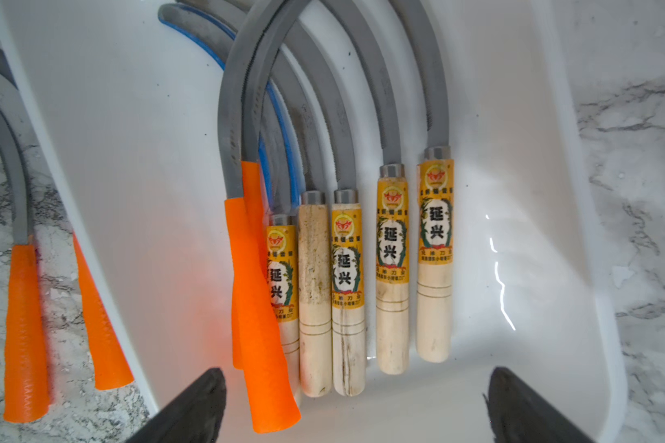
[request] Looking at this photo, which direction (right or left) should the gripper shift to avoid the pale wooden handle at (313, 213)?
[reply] right
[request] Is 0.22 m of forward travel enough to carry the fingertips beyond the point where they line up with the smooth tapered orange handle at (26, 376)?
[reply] yes
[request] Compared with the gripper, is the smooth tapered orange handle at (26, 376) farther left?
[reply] yes
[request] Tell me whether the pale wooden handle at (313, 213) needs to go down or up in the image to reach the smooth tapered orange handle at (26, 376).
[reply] down
